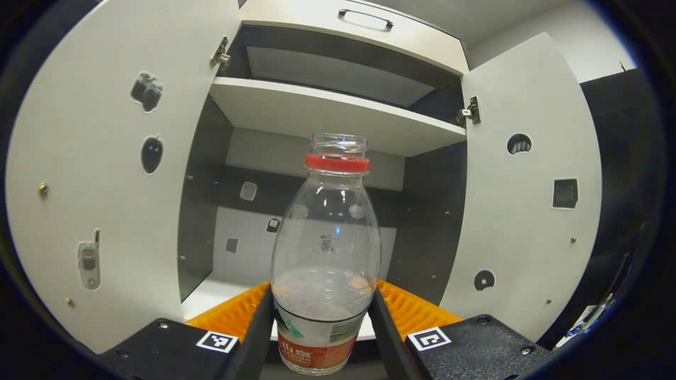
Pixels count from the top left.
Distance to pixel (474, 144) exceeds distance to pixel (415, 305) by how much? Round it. 9 inches.
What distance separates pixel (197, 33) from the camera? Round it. 6 inches.
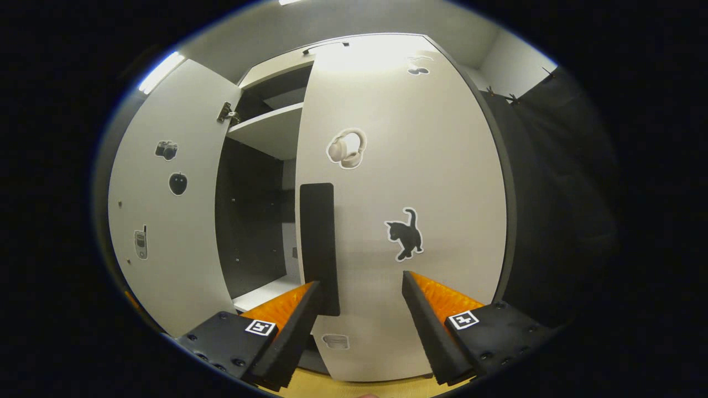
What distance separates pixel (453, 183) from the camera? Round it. 7 inches.
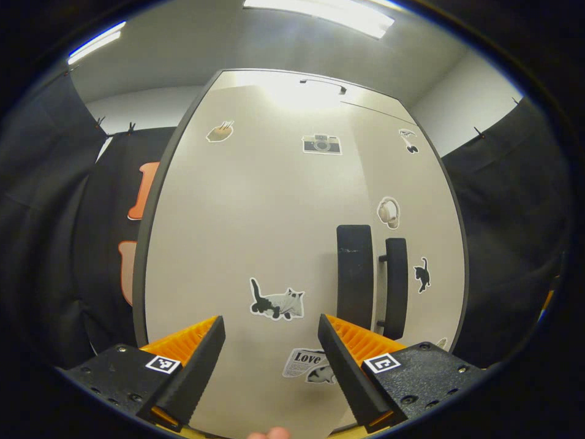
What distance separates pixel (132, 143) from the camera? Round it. 27 inches.
